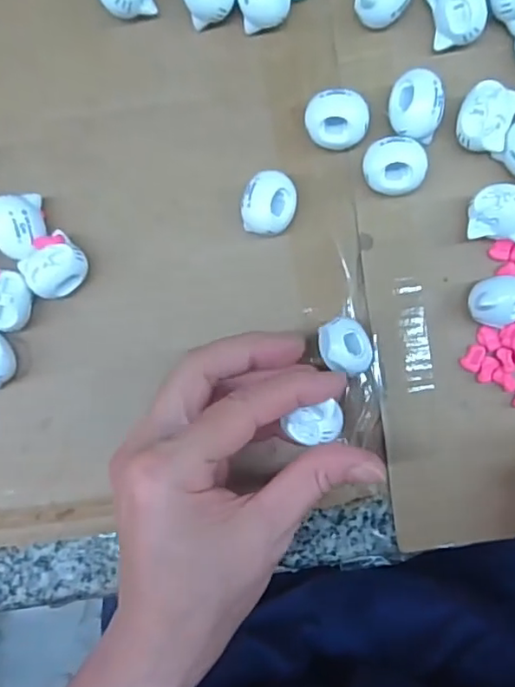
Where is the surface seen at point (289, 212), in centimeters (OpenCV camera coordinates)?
(1.5, -5.4, 25.5)

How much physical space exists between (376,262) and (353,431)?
0.077 m

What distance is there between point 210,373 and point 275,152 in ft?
0.363

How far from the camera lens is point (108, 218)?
275mm

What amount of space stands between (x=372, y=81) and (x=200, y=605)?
0.227m

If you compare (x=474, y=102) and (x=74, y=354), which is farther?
(x=74, y=354)

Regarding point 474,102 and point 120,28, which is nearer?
point 474,102

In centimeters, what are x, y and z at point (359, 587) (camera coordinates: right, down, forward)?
(7.0, 16.7, 37.1)

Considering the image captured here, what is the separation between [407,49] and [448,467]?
0.183 m

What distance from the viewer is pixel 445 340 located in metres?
0.251

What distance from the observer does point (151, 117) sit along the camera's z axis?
0.279 metres

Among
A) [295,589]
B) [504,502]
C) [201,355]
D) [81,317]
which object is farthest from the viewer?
[295,589]

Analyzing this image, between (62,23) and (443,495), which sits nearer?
(443,495)

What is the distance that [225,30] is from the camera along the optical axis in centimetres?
27.4

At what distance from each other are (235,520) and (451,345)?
12.4cm

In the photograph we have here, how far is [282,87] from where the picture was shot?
27.1 centimetres

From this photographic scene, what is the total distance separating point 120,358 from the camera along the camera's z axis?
0.892ft

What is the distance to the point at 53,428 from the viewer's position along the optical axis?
27.5 cm

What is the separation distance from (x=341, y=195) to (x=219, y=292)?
69 millimetres

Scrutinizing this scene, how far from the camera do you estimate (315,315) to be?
264mm

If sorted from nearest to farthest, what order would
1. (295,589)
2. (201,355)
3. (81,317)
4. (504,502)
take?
1. (201,355)
2. (504,502)
3. (81,317)
4. (295,589)

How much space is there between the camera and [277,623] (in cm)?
36.7

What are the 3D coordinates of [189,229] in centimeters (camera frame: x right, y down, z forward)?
(-2.9, -4.9, 27.1)
